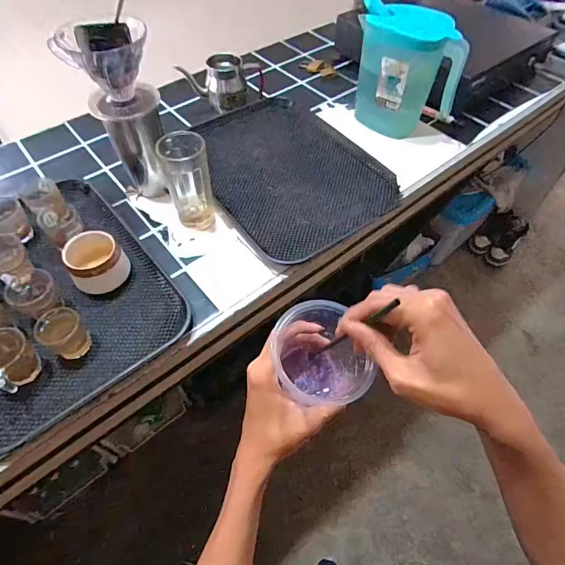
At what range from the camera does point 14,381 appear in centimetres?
46.4

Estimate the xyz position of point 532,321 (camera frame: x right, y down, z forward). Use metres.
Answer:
(0.999, 0.155, 1.517)

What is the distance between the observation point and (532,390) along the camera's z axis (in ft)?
4.864

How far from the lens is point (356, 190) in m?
0.667

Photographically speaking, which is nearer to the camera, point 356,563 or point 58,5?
point 356,563

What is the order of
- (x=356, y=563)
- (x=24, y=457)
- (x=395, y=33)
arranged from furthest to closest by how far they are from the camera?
(x=356, y=563) > (x=395, y=33) > (x=24, y=457)

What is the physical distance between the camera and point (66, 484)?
113.2 centimetres

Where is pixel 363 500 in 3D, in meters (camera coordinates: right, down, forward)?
(0.266, 0.711, 1.238)

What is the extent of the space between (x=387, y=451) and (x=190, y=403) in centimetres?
70.3

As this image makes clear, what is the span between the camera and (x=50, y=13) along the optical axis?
1.540 metres

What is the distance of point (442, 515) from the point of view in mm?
1186

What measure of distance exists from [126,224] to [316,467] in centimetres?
108.5

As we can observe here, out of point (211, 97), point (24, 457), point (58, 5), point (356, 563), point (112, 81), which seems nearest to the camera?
point (24, 457)

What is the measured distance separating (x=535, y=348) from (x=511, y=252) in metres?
0.449

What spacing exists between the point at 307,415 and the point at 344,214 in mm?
384

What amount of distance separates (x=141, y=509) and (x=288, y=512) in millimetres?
478

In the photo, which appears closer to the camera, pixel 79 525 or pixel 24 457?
pixel 24 457

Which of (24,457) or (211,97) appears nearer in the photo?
(24,457)

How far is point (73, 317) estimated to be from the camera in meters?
0.478

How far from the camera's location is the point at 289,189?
67.7cm

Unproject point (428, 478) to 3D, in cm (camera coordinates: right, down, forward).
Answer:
(47.9, 64.5, 124.9)

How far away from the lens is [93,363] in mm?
496

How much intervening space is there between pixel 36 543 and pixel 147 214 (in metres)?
1.028
